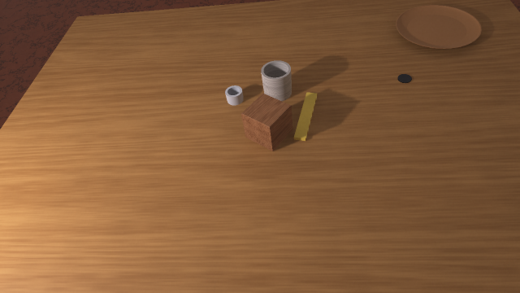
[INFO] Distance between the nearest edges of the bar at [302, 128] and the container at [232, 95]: 11.5 cm
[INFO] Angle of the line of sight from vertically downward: 42 deg
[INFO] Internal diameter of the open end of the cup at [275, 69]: 4.5 cm
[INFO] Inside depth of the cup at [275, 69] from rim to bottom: 5.2 cm
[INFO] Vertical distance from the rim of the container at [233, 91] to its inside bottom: 1.9 cm
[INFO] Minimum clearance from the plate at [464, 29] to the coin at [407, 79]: 8.5 cm
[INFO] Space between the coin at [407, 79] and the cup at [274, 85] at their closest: 20.0 cm
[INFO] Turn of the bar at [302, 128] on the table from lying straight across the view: 75 deg
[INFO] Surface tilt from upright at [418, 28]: 90 deg
